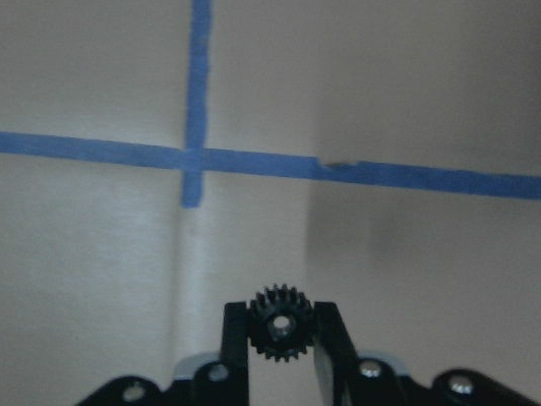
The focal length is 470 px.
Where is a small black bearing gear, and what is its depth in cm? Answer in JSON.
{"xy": [280, 314], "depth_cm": 14.6}
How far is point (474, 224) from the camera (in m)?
0.202
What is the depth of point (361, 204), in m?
0.206
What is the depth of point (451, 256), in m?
0.204
